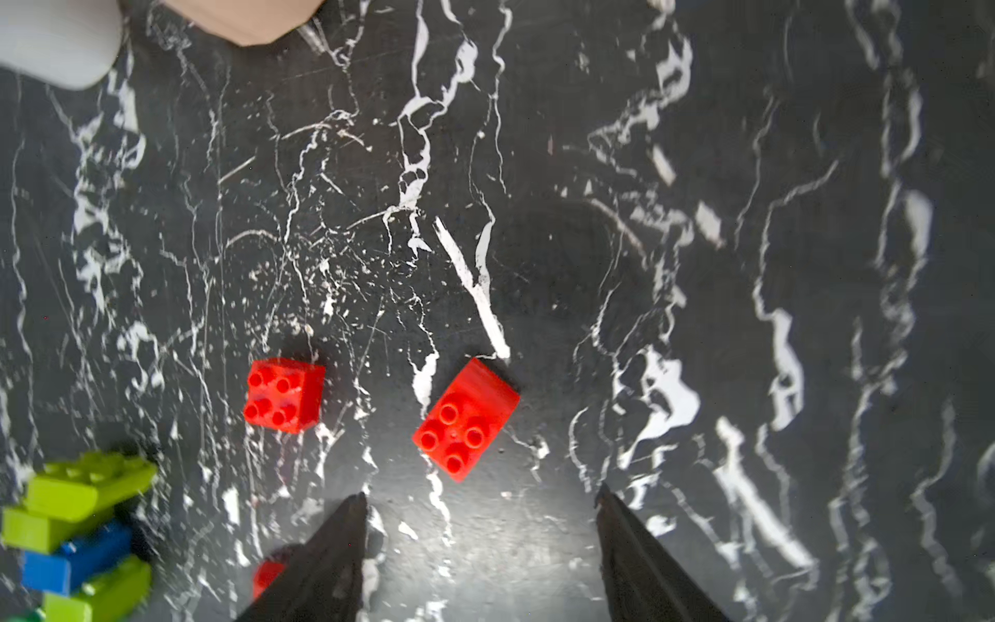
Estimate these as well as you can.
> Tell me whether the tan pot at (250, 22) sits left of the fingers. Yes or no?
yes
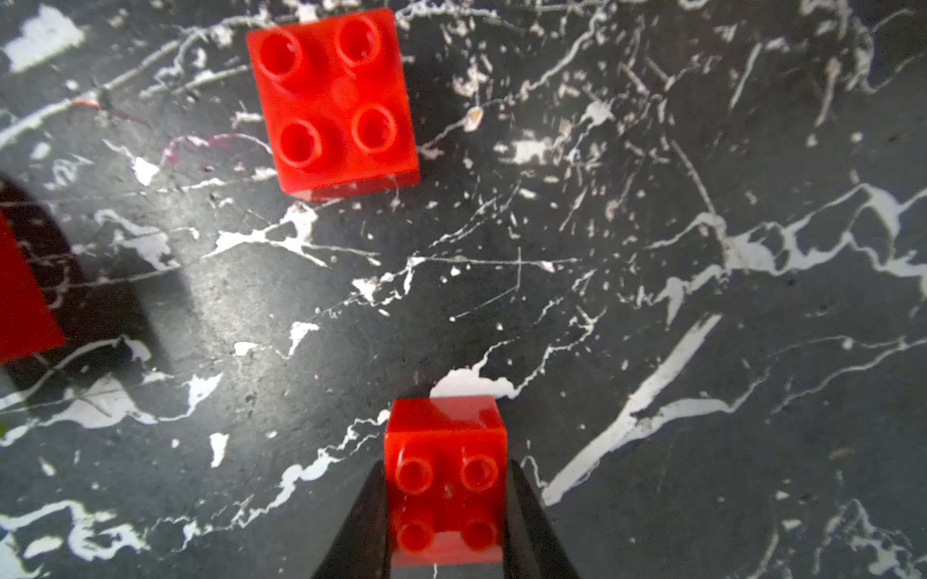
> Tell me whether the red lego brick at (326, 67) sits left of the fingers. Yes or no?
yes
